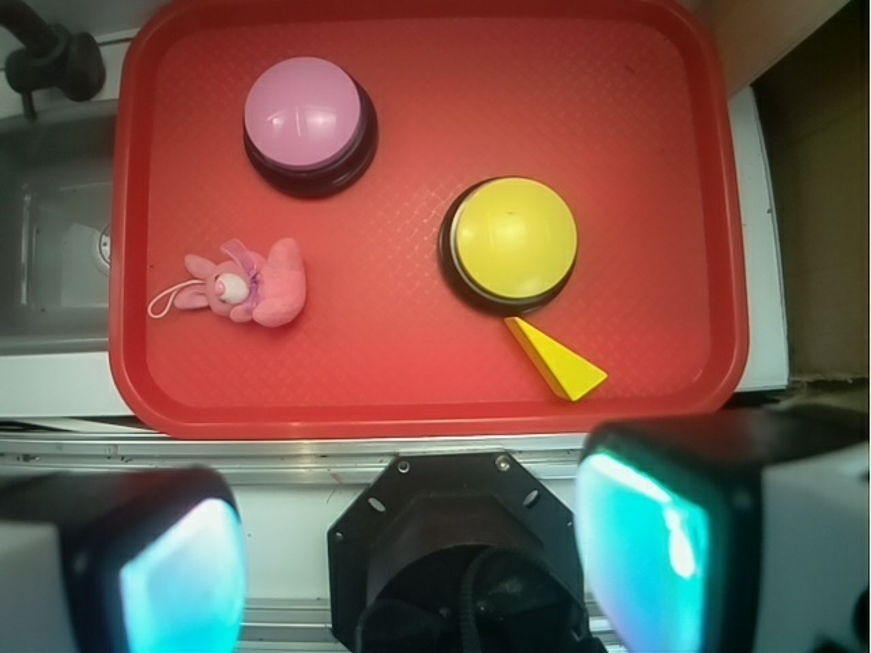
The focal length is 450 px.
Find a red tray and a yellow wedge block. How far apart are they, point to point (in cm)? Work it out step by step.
Red tray: pixel (407, 396), depth: about 28.7 cm
Yellow wedge block: pixel (555, 361), depth: about 27.3 cm
Gap in the image plane: about 9.4 cm
Depth gap = 28.7 - 27.3 = 1.4 cm
Straight-line distance = sqrt(gap in the image plane^2 + depth gap^2) = sqrt(9.4^2 + 1.4^2) = 9.5 cm
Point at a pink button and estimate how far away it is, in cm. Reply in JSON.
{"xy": [309, 121], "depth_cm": 25.9}
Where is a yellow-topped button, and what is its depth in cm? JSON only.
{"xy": [512, 242], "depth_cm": 25.8}
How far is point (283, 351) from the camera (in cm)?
28.7
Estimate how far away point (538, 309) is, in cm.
28.9
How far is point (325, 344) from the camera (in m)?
0.288
